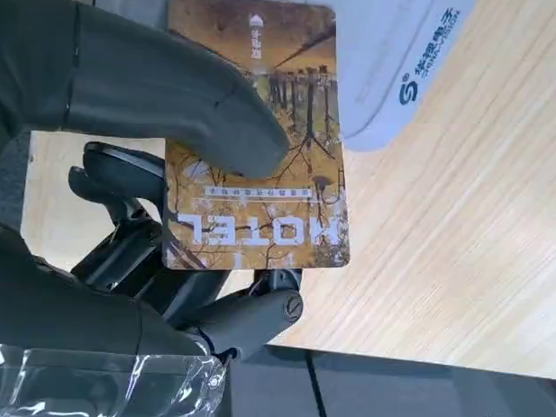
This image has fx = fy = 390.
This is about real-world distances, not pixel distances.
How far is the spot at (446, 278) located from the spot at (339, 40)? About 6.9 inches.
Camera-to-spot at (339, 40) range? About 4.9 inches.
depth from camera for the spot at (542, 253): About 9.5 inches.
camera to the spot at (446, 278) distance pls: About 9.5 inches.
